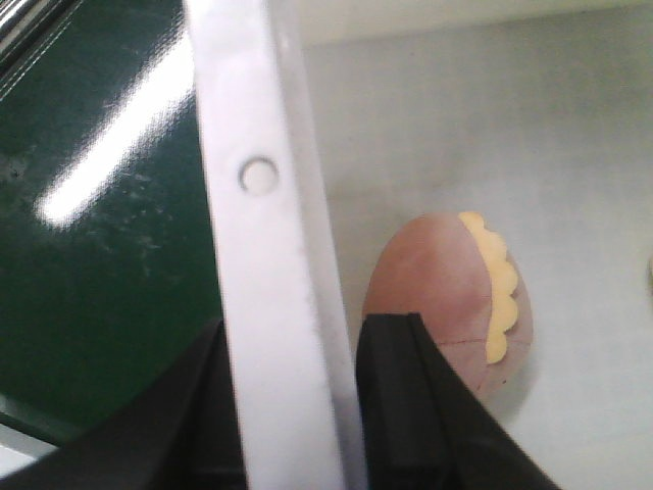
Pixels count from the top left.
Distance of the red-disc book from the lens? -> I can't see the red-disc book here.
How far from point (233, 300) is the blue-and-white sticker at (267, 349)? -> I can't spot any blue-and-white sticker.
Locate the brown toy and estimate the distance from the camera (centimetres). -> (439, 286), 21.8 centimeters
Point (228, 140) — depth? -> 7.5 centimeters
